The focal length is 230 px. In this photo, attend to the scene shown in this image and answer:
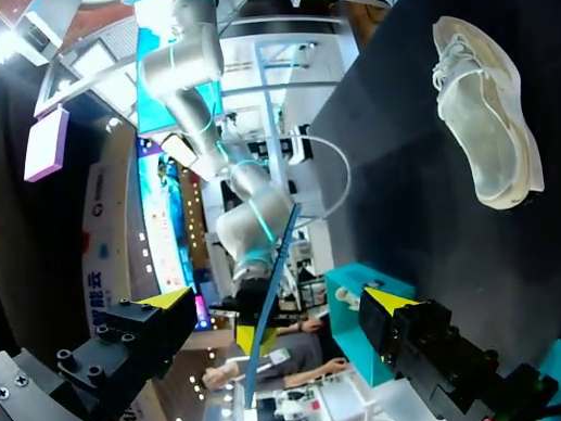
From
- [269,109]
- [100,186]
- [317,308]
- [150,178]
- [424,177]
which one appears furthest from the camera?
[150,178]

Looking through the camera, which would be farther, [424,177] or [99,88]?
[99,88]

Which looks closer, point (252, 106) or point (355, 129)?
point (355, 129)

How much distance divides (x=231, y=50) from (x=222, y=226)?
3373 millimetres

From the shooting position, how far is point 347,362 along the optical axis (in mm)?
1183

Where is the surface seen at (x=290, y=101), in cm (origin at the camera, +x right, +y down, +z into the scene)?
(18.6, -202.4, 393.2)

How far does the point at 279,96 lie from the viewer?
4.199 meters

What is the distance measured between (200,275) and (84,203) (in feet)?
13.080

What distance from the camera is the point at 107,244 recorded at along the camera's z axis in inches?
172.15

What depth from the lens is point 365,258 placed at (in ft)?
2.520

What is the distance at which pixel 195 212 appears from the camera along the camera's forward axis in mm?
6493

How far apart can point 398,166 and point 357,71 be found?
1.003 ft

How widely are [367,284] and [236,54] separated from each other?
11.774ft

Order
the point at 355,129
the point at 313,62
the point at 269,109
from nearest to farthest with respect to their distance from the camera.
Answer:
the point at 355,129, the point at 269,109, the point at 313,62

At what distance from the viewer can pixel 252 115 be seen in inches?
186.69

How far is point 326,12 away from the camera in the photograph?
5.005 feet

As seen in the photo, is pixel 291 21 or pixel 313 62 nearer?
pixel 291 21

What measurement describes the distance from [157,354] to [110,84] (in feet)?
12.816

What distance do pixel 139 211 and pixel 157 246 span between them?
1.214m

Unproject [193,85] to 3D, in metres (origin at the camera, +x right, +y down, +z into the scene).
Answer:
(-0.185, -0.267, 0.413)

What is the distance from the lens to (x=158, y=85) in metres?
0.382

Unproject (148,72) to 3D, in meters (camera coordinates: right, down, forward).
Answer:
(-0.275, -0.286, 0.354)

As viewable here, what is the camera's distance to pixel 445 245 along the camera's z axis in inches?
14.71
